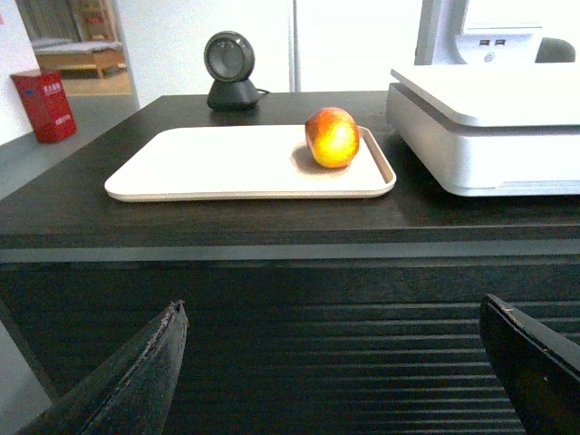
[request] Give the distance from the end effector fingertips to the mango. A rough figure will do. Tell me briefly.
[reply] It's 33 cm.
